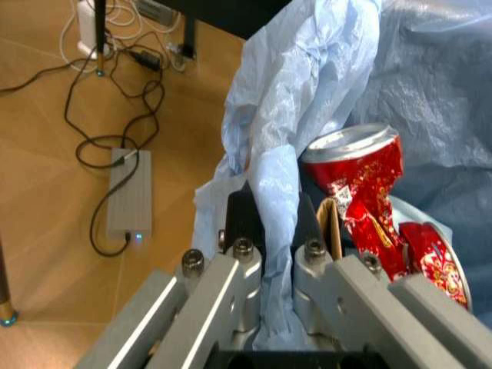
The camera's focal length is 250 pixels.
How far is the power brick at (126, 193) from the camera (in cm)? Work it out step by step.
Real size ≈ 12.7 cm
Edges: (111, 193), (151, 193)
Apparent size = 151 - 111 = 40 px
Distance from the camera = focal length × real size / apparent size = 250 × 12.7 / 40 = 79.4 cm
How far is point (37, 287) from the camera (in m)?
0.664
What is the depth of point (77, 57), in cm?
105.1
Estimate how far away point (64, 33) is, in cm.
108.1
